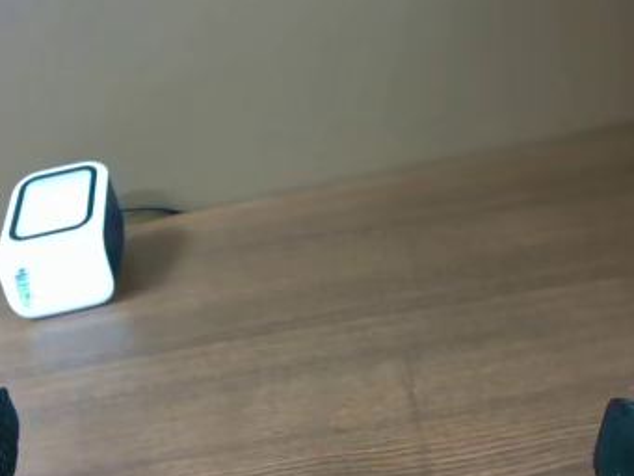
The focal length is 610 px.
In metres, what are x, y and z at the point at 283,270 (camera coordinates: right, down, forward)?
(-0.028, 0.026, 0.502)

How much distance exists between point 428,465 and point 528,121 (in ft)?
1.404

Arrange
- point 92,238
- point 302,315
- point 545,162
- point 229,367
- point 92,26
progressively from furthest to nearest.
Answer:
point 545,162 > point 92,26 > point 92,238 > point 302,315 > point 229,367

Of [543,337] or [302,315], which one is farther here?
[302,315]

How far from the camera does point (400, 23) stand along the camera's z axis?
0.567m

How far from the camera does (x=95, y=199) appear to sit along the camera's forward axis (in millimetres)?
514

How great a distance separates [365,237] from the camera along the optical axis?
526 mm

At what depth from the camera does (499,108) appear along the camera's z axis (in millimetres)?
617

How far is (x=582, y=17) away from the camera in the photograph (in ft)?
1.913

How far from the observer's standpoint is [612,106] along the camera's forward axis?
0.630m

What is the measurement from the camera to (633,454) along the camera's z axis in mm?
87

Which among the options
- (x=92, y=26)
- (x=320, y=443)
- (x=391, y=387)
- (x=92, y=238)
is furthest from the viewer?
(x=92, y=26)

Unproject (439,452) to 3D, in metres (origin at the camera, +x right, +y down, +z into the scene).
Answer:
(0.063, 0.110, 0.317)

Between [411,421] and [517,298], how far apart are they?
0.429 feet

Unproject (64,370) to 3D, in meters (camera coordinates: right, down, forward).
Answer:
(-0.181, 0.095, 0.432)

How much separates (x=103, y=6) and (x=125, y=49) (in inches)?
1.64

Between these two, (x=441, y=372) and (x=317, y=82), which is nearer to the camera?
(x=441, y=372)

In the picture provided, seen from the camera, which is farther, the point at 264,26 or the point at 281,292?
the point at 264,26

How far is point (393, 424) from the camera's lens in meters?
0.338

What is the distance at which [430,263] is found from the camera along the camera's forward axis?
0.474 metres

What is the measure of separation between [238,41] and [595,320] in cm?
38.6

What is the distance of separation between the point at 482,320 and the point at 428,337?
0.125ft

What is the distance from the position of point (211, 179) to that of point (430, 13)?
0.892ft
